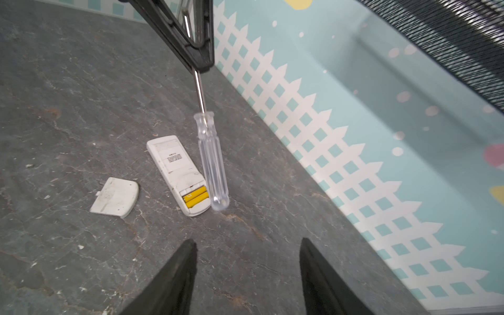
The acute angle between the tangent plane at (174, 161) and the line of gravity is 89 degrees.
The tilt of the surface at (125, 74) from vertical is 90 degrees.
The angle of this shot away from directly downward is 50 degrees.
